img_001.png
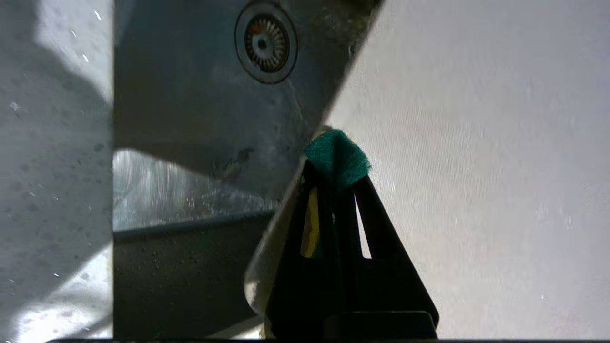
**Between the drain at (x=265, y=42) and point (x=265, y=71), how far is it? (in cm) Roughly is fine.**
About 4 centimetres

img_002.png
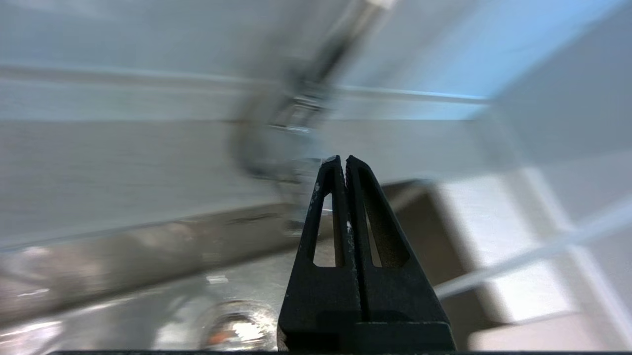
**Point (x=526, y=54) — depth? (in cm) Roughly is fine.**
About 46 centimetres

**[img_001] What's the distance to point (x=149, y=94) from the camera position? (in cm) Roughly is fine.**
About 36 centimetres

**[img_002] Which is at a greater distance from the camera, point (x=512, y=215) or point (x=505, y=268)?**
Point (x=512, y=215)

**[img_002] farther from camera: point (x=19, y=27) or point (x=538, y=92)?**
Point (x=538, y=92)

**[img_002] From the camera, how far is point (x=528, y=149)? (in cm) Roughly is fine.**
About 49 centimetres

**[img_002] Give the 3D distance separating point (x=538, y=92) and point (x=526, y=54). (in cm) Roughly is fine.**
About 6 centimetres

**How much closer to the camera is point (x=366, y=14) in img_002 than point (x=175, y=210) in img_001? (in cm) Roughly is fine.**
12 centimetres

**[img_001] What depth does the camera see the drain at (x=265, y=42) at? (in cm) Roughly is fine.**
About 46 centimetres

